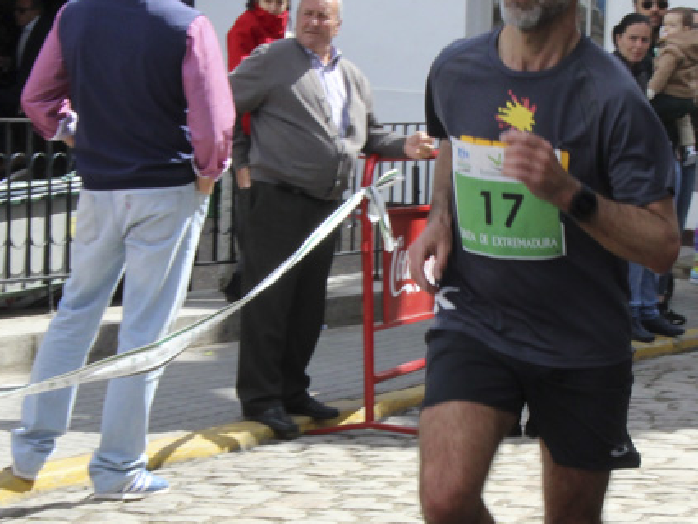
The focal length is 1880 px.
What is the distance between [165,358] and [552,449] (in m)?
2.98

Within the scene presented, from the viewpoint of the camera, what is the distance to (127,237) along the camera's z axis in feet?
22.6

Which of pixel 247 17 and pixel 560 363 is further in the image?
pixel 247 17

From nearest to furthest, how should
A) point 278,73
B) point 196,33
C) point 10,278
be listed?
point 196,33, point 278,73, point 10,278

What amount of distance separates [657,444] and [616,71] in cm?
432

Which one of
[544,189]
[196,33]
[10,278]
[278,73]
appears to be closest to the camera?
[544,189]

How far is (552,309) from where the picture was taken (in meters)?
4.18

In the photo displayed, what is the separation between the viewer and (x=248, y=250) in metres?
8.35

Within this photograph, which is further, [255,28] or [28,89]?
[255,28]

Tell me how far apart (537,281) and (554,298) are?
0.17 feet

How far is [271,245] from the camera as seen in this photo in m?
8.25

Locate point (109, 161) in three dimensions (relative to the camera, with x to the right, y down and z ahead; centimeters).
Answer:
(-86, -36, 683)

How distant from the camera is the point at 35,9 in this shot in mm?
20284

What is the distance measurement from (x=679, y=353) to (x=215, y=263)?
9.77ft

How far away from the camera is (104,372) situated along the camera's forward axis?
261 inches

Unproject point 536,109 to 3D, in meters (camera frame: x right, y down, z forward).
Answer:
(0.42, -0.34, 4.18)

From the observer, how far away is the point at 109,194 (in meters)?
6.84

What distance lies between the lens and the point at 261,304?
26.9ft

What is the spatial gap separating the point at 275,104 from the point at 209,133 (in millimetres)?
1396

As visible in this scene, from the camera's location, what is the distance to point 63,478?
282 inches

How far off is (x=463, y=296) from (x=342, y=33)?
51.6 ft

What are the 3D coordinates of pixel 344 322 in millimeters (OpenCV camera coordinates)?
(-29, 370, 11487)
